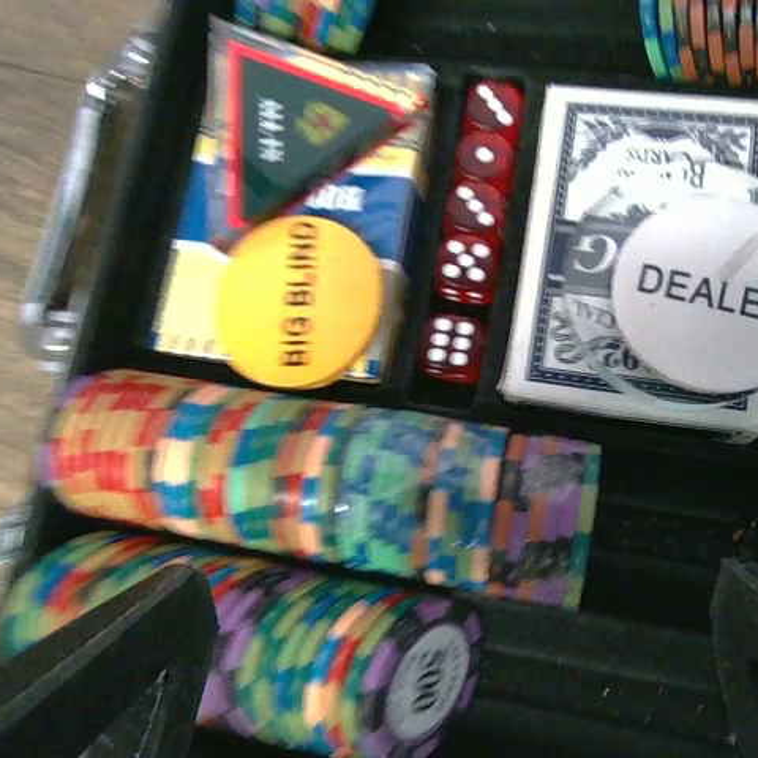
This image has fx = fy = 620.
Which direction should the yellow BIG BLIND button at pixel <299, 296> be nudged, left or right, to bring it sideways toward the white DEALER button at pixel <719, 288> in the picture? Right
Suppose the frame were flipped horizontally; would the yellow BIG BLIND button at pixel <299, 296> then be rightward of the white DEALER button at pixel <719, 288>? Yes
